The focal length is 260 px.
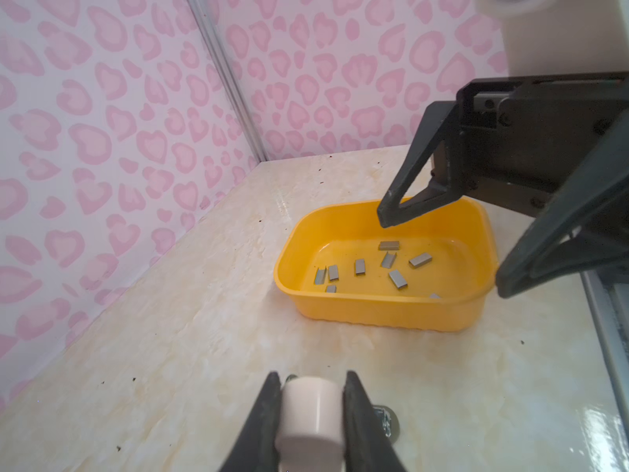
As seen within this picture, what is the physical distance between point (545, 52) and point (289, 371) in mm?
317

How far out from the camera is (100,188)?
52.9cm

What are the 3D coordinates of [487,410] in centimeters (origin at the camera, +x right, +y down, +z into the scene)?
(14.5, 13.6, 22.3)

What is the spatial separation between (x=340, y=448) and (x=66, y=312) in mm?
635

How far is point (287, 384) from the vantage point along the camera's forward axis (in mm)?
85

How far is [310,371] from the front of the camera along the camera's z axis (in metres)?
0.294

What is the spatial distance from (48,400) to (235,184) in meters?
0.602

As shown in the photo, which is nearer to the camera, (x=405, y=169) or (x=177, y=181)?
(x=405, y=169)

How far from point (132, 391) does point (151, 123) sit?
52.7 cm

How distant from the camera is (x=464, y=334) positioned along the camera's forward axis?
27.3 centimetres

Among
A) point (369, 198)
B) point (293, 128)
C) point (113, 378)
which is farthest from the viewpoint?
point (293, 128)

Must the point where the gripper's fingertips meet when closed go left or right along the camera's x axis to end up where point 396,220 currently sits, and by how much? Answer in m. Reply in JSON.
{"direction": "right", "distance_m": 0.053}

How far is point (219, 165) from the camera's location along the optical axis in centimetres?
77.2

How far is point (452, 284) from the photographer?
0.316 m

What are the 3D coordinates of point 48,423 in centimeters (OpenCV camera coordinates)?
(-36.2, 23.8, 35.2)

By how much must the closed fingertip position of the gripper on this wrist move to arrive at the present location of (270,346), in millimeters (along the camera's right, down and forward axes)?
(-54, 80, 240)

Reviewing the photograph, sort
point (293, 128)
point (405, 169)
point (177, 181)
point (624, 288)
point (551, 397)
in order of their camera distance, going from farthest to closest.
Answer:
point (293, 128), point (177, 181), point (624, 288), point (551, 397), point (405, 169)

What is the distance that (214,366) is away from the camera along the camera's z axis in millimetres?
337

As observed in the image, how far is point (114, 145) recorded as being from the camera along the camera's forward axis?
1.794 feet

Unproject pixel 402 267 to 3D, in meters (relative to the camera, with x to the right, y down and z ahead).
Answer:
(0.118, 0.039, 0.357)

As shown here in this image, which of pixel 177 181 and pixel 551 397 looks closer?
pixel 551 397

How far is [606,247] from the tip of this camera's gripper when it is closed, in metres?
0.144

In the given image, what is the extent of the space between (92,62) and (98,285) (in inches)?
16.28

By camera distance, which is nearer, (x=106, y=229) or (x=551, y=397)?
(x=551, y=397)

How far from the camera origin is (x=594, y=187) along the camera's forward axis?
9.6 cm

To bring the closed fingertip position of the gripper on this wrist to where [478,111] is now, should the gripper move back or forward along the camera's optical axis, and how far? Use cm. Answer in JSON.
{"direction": "forward", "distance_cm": 7.2}

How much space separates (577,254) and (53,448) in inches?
21.24
